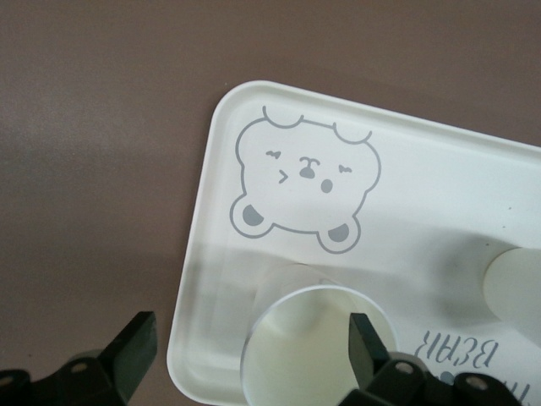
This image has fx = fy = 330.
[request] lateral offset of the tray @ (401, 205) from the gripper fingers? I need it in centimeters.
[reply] About 10.2 cm right, I think.
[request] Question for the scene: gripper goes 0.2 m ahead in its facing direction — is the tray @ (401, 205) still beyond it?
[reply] No.
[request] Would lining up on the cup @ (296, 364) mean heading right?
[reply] Yes.
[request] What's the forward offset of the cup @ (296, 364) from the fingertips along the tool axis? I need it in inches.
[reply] Something like 1.5 in.
